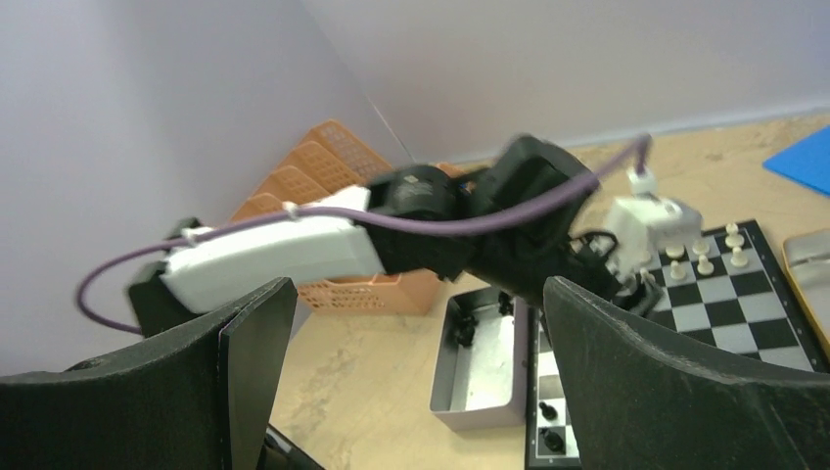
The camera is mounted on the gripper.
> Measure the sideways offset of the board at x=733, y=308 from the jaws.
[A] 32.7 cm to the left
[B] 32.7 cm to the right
[B] 32.7 cm to the right
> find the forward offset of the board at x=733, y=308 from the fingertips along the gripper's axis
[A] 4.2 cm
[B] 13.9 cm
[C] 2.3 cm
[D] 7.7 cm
[B] 13.9 cm
